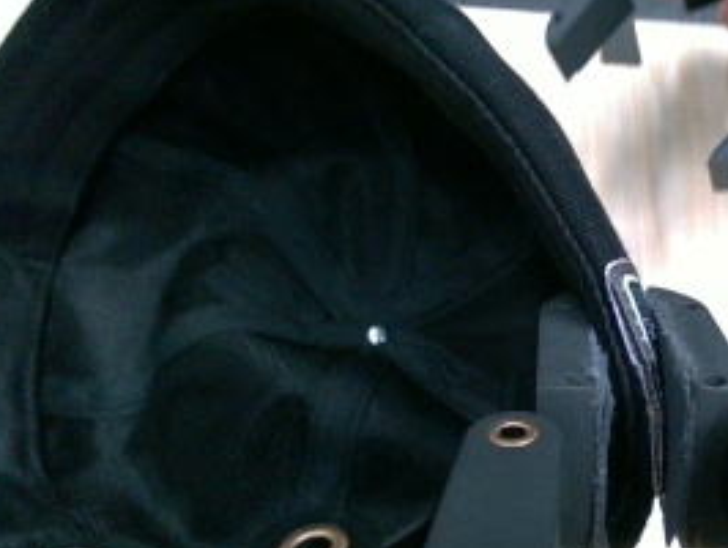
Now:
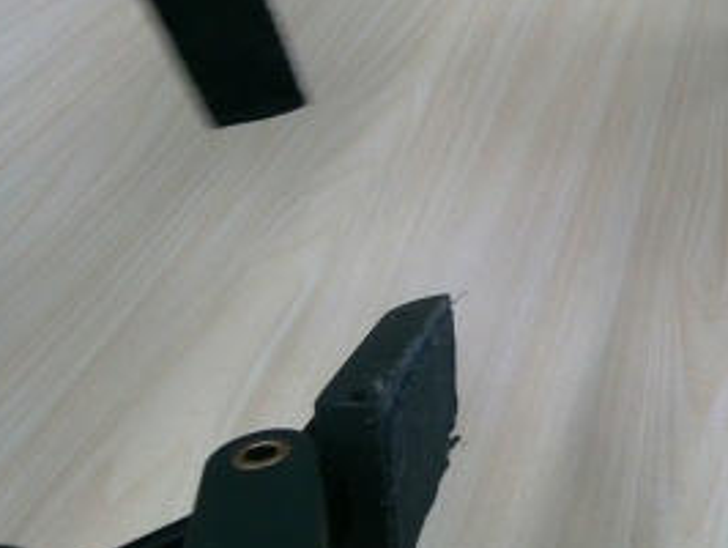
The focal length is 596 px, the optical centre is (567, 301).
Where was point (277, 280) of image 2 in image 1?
out of view
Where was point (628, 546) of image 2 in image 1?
out of view
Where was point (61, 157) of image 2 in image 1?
out of view
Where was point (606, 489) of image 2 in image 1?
out of view
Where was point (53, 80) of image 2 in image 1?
out of view
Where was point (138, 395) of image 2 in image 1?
out of view
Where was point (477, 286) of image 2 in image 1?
out of view
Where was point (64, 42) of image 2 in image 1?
out of view
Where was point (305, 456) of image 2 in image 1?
on the gripper
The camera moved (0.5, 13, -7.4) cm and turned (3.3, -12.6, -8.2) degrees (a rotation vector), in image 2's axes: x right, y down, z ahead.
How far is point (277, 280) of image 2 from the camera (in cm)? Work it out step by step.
Match in image 1: out of view, so can't triangulate
Depth ≈ 23.9 cm
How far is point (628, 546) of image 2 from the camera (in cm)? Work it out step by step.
Match in image 1: out of view, so can't triangulate
Depth ≈ 18.1 cm
